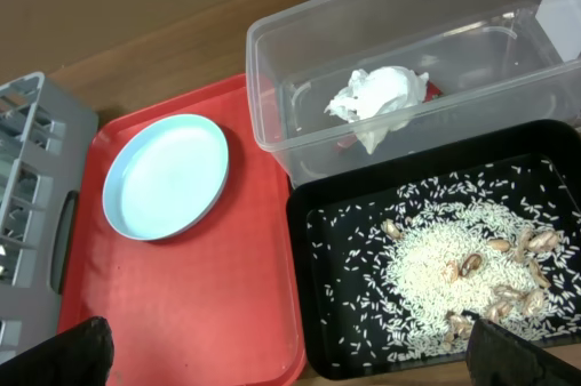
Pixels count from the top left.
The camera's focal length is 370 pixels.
From the wrist camera view, how far is the plate at (167,176) from the fingertips? Roughly is fine.
Close to 44 centimeters.

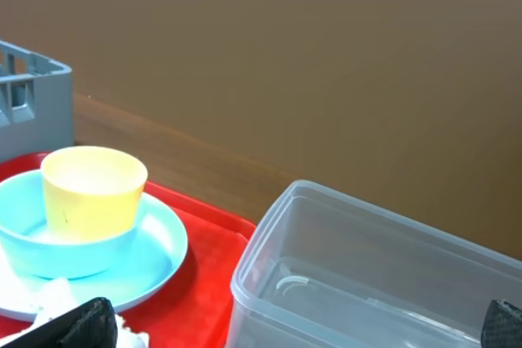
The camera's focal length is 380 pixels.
From the wrist camera view, how far is the cup at (94,176) from the fingertips? Roughly is fine.
Close to 27 centimeters.

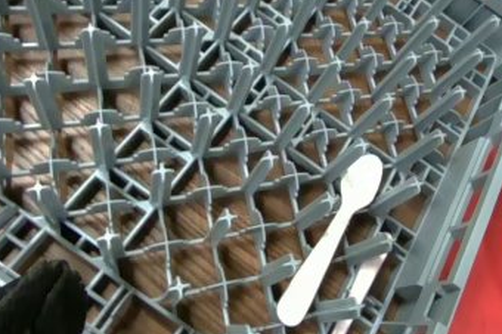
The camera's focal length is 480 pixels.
From the wrist camera view, how far is the grey rack at (163,12) from the fingertips? Roughly is fine.
Close to 40 centimeters.

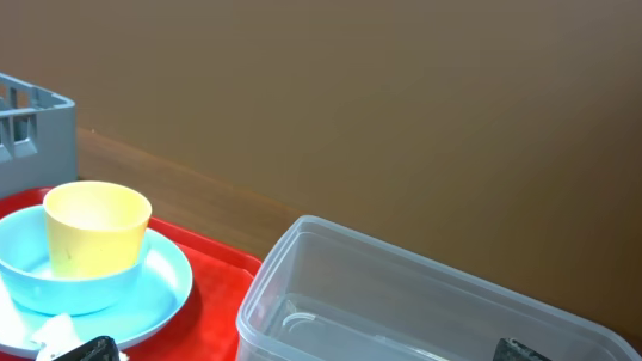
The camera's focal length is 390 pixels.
From the wrist camera view, how far is the cup at (98,210) from the fingertips? Roughly is fine.
Close to 27 centimeters.

